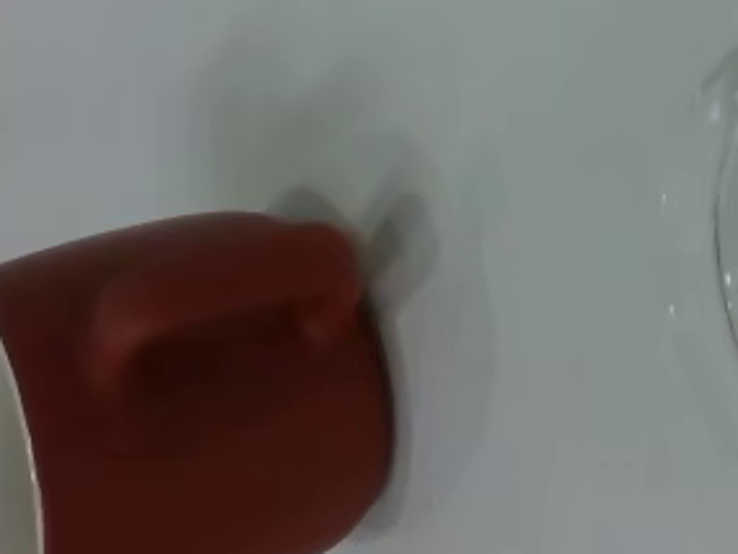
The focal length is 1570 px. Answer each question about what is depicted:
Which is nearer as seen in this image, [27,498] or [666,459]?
[666,459]

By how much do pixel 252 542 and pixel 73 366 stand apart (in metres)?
0.064

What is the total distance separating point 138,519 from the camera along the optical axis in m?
0.356

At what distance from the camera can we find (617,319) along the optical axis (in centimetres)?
29.7

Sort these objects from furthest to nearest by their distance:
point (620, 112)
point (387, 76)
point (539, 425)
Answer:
point (387, 76), point (539, 425), point (620, 112)

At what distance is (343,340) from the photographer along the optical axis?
37.6cm

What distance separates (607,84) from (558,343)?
58 mm

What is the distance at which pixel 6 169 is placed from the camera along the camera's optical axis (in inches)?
26.09

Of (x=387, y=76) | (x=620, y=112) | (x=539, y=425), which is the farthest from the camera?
(x=387, y=76)

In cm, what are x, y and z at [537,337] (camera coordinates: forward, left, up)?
(32.4, -3.5, -1.3)

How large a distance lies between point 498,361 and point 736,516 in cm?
7.8

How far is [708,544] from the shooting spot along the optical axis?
28.5 centimetres

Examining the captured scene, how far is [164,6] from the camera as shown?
0.476 metres

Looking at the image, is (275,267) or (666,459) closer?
(666,459)

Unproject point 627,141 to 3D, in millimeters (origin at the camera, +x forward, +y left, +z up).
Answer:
(285, -47, 25)

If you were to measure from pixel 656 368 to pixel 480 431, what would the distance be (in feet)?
0.232

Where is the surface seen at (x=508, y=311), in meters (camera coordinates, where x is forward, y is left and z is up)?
(0.332, -0.030, -0.007)

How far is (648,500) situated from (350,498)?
0.347 feet

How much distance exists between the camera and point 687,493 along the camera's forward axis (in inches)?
11.31

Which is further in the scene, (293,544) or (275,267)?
(293,544)

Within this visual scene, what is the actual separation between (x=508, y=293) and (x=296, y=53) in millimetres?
105

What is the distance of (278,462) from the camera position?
1.210 ft

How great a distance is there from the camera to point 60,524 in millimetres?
349
